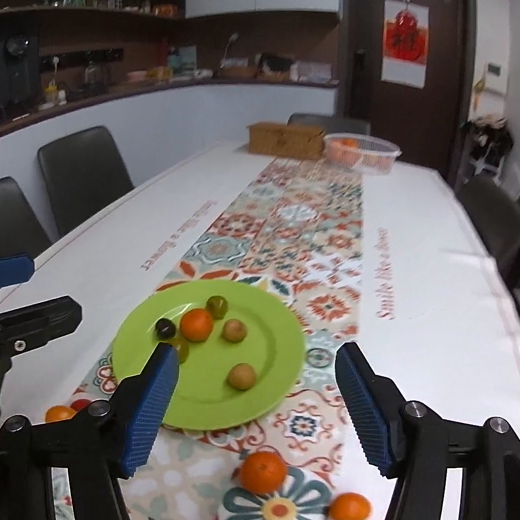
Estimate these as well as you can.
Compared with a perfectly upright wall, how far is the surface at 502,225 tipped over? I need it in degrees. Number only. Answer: 26
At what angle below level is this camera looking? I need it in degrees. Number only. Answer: 34
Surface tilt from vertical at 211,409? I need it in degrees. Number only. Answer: 70
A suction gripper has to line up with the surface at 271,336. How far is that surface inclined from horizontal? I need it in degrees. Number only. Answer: 27
